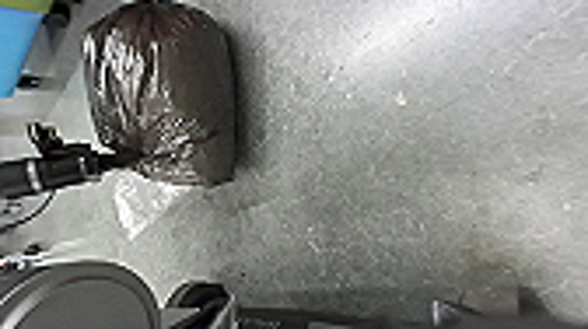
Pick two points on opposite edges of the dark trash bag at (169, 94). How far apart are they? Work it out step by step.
Real size ≈ 23.2 cm
Endpoints: (89, 94), (232, 94)
Size in the image = 232 − 89 = 143 px
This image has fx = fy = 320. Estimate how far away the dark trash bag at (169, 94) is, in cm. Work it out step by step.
Distance from the camera = focal length × real size / size in the image = 320 × 23.2 / 143 = 51.9 cm
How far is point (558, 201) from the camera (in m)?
0.35
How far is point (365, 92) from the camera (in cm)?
47.1
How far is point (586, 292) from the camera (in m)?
0.34
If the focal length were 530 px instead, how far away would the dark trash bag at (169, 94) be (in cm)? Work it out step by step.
Distance from the camera = focal length × real size / size in the image = 530 × 23.2 / 143 = 86.0 cm
